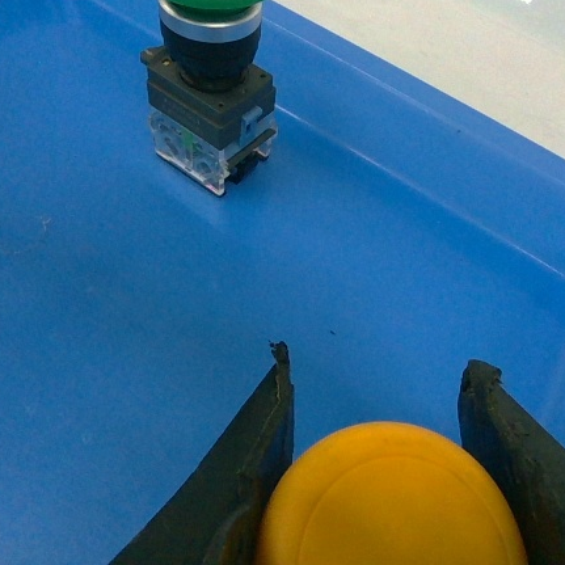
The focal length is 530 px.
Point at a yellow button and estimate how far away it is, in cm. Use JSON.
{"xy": [391, 501], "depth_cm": 6.9}
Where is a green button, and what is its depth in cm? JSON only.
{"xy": [207, 28], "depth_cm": 13.8}
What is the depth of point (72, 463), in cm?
13.3
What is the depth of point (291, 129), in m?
0.213
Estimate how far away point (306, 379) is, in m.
0.157
